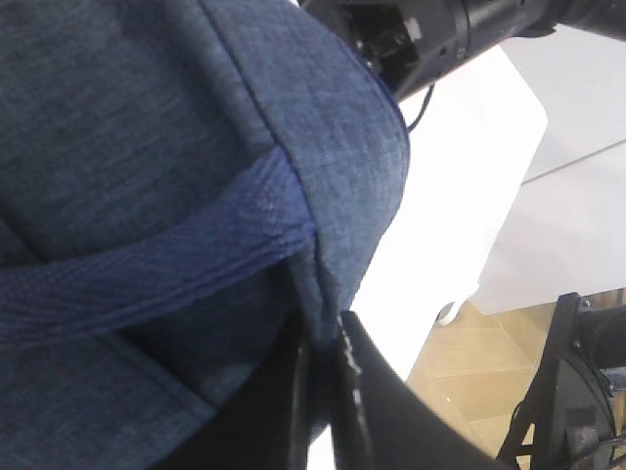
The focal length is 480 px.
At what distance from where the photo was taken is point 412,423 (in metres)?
0.072

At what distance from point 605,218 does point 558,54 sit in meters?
0.443

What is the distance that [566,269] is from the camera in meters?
1.310

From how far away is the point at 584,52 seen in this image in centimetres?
86.7

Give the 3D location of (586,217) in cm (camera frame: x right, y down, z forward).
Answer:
(64.9, -0.3, 115.4)

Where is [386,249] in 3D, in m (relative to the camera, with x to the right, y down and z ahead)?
(0.066, 0.027, 0.430)

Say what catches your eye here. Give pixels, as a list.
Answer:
- handle strap (147, 273)

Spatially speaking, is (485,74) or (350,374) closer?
(350,374)

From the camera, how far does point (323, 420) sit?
0.363ft

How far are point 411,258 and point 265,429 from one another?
38.8 centimetres

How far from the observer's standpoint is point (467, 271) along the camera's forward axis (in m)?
0.489

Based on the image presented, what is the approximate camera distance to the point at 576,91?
0.927 meters

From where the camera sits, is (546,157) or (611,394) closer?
(611,394)

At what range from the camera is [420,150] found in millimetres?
501

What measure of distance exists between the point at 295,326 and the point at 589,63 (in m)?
0.970

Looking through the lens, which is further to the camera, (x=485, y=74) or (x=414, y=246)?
(x=485, y=74)

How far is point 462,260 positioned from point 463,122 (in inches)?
6.87

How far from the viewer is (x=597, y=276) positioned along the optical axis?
1.273 metres
